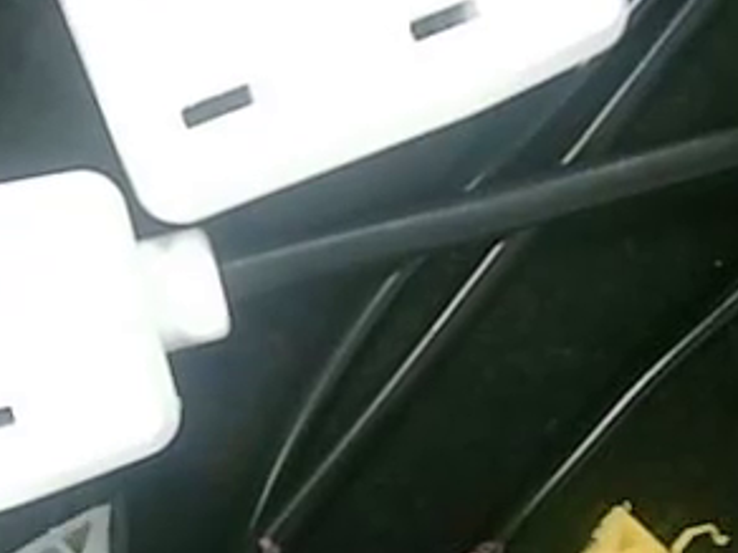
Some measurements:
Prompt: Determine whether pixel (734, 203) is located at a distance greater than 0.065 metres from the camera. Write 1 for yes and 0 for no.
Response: 1

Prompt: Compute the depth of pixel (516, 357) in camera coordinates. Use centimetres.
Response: 13.3

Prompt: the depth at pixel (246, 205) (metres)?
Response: 0.121

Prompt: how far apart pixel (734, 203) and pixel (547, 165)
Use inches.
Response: 1.0

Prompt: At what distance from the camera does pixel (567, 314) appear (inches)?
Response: 5.3

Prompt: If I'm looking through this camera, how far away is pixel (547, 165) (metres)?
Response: 0.127

